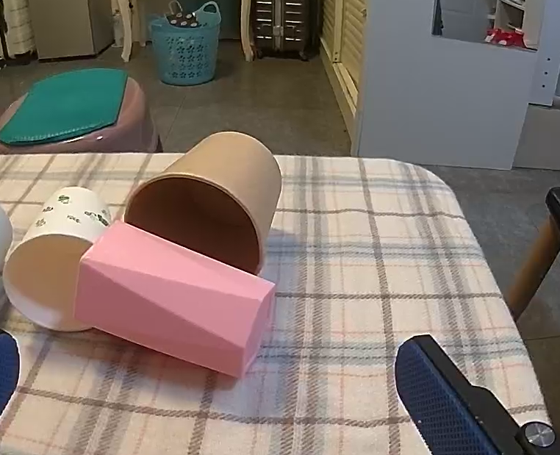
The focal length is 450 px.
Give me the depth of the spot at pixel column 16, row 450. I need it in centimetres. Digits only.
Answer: 18.3
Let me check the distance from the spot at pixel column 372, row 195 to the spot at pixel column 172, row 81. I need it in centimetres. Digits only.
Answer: 182.0
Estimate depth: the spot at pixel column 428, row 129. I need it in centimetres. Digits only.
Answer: 140.5
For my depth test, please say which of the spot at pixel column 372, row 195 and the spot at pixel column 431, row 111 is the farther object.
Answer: spot at pixel column 431, row 111
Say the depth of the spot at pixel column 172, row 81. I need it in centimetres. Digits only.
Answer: 198.4
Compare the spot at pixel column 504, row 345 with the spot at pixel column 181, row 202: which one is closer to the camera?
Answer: spot at pixel column 504, row 345
